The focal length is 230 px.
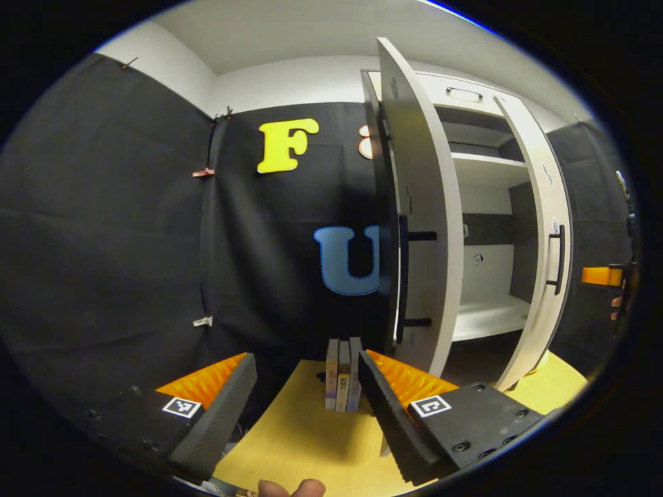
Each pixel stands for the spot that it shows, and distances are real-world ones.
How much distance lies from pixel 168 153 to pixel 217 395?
89.9 cm

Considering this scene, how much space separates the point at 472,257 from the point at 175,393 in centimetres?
81.7

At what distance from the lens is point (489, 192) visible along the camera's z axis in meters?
0.627

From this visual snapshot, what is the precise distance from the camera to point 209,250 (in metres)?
0.827

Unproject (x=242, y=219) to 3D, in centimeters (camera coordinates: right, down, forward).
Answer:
(-38.3, -14.6, 88.8)

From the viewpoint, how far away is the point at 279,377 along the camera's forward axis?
903mm

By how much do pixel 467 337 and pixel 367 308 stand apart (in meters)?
0.514

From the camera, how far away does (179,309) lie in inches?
25.54

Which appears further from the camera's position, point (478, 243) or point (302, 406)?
point (478, 243)

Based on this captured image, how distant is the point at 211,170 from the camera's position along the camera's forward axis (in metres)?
0.829

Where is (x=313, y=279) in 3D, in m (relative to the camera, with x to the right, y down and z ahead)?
(-0.071, 0.144, 0.901)

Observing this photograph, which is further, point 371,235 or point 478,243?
point 371,235

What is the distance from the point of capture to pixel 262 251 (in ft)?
2.937

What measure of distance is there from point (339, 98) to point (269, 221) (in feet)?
2.707

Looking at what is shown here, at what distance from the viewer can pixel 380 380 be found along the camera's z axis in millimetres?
102

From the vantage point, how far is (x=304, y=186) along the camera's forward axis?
2.941 feet

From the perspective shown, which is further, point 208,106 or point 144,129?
point 208,106

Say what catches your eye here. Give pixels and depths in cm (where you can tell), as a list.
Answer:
- yellow wooden counter [307, 442]
- white cabinet [480, 228]: 64.2 cm
